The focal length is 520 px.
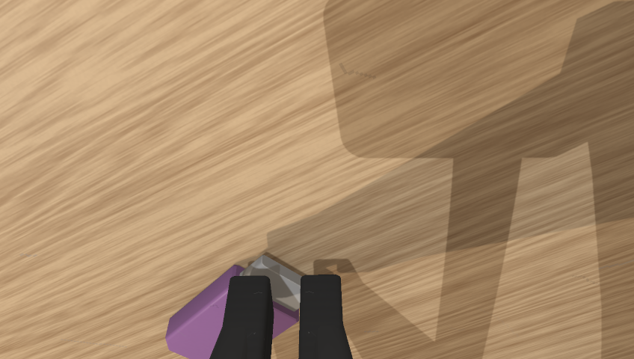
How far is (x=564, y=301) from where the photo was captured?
0.535 feet

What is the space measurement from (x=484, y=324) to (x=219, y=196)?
0.098 metres

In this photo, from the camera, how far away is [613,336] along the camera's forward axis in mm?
176

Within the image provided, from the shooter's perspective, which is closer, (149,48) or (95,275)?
(149,48)

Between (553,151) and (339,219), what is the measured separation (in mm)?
55

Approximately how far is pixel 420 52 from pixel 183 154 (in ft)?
0.193

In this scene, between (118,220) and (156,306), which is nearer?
(118,220)

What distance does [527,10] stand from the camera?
10.2cm

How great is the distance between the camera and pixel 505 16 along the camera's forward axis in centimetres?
10.3

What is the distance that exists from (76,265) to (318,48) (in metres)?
0.094

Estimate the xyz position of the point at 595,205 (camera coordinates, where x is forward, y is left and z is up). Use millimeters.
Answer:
(137, -74, -7)

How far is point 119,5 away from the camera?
0.327 ft

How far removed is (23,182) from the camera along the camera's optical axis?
0.416 feet

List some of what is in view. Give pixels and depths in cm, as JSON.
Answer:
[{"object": "plug", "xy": [209, 304], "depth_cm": 14.6}]

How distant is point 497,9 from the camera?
4.02 inches

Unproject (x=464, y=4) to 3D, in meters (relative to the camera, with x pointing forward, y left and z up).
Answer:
(0.101, -0.029, 0.034)

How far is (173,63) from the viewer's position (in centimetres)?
10.8

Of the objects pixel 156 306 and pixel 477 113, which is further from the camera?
pixel 156 306
